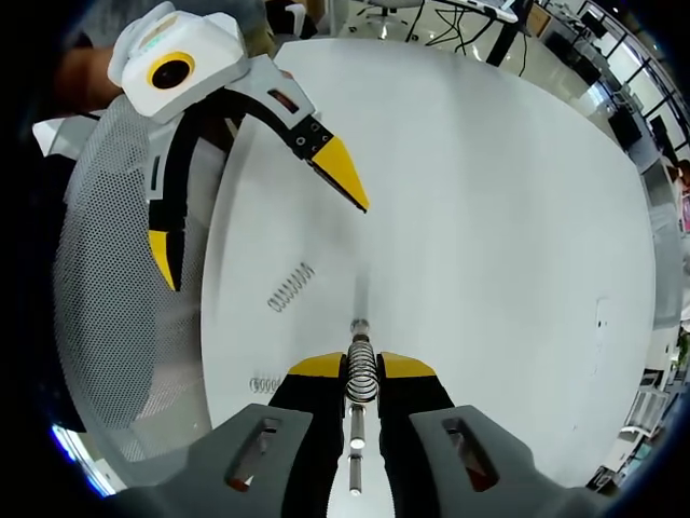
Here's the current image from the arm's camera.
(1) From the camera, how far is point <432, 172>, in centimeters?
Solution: Point <432, 172> lies at roughly 22.9 centimeters from the camera.
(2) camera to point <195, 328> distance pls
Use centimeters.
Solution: The camera is separated from point <195, 328> by 23.9 centimeters.
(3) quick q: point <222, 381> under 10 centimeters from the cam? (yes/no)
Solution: no
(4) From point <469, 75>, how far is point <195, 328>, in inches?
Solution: The straight-line distance between point <469, 75> and point <195, 328> is 22.8 inches.
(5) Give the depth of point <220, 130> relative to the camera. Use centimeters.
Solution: Looking through the camera, point <220, 130> is about 22.2 centimeters away.
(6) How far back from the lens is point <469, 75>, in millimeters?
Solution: The camera is separated from point <469, 75> by 264 millimeters.
